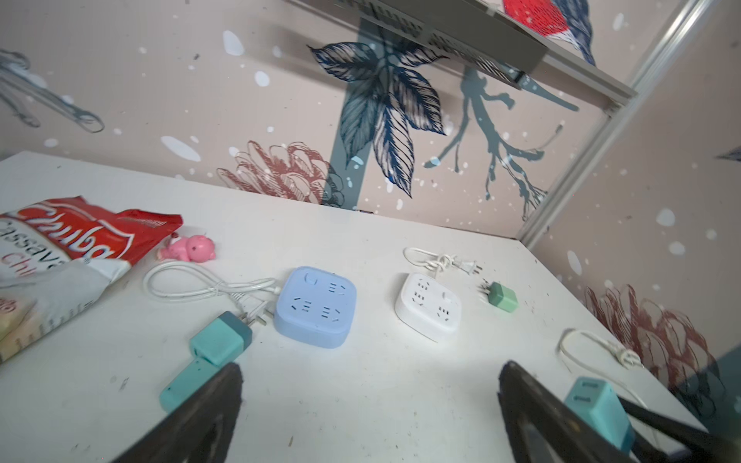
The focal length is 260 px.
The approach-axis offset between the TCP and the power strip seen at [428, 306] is 9.6 inches.
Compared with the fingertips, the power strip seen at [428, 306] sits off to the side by 3.8 inches to the right.
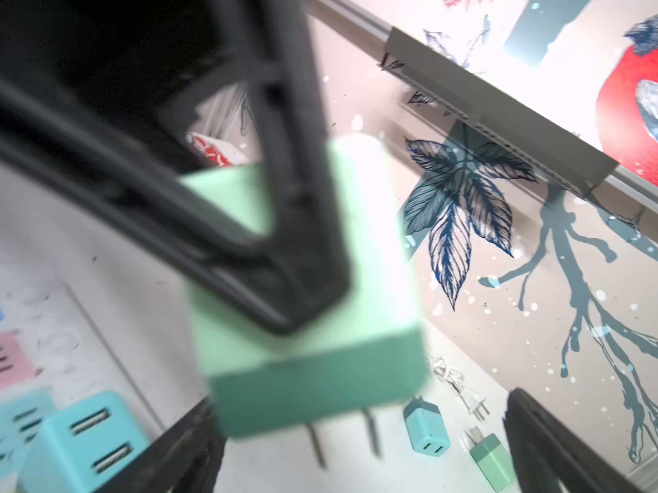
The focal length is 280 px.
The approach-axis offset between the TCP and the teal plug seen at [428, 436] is 4.6 inches.
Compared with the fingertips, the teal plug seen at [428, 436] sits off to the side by 2.7 inches to the right.
